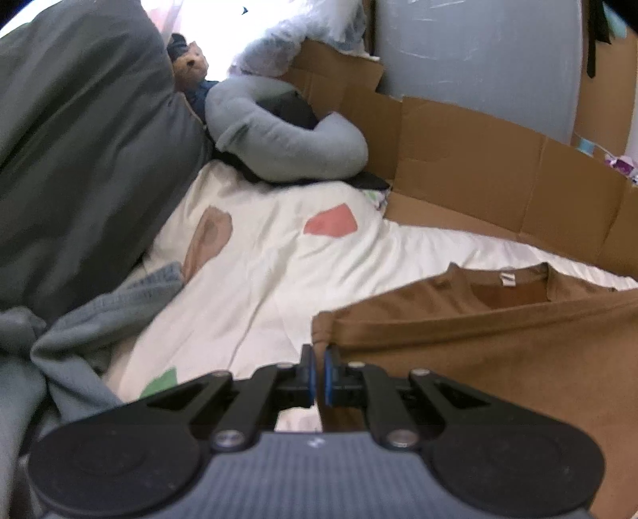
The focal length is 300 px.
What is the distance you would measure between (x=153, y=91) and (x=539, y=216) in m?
0.726

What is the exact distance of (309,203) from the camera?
39.1 centimetres

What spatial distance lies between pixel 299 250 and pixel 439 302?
7.00 inches

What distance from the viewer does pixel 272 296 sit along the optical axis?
0.318 metres

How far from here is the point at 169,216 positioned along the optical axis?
1.219 feet

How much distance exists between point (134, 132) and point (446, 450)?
0.434m

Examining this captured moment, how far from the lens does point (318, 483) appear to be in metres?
0.045

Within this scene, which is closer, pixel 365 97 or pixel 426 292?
pixel 426 292

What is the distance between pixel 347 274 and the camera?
0.346 m

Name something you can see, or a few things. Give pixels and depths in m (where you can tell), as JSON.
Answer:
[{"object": "brown T-shirt", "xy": [499, 339]}, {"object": "teddy bear", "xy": [191, 68], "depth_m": 0.391}, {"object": "grey ring cushion", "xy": [279, 136]}, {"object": "dark green pillow", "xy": [80, 160], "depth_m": 0.243}, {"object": "white bedsheet", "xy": [259, 288], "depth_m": 0.315}]

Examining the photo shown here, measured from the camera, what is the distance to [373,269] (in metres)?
0.361

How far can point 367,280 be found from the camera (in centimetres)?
34.7

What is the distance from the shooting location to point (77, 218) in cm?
25.9

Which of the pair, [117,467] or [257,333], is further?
[257,333]

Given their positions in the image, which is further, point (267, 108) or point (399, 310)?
point (267, 108)

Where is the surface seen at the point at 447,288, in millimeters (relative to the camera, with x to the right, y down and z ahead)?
(158, 9, 324)

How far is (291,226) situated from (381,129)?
34.4 centimetres

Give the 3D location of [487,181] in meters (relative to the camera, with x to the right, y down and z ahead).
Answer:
(0.350, -0.199, 0.494)
